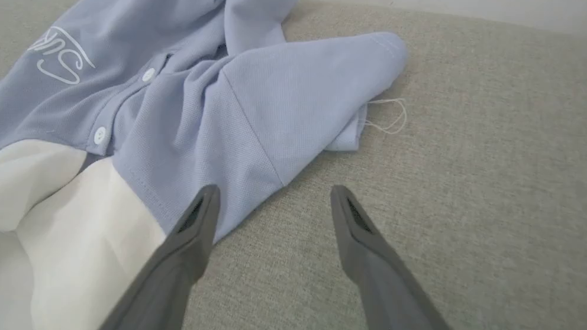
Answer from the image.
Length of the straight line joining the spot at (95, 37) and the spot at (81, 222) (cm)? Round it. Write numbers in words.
fifteen centimetres
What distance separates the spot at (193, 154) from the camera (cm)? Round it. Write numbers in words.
sixteen centimetres
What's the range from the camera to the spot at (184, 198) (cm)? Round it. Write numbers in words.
fifteen centimetres
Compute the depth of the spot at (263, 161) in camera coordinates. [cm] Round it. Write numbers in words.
fifteen centimetres
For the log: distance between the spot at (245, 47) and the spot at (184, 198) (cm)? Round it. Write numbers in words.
twelve centimetres
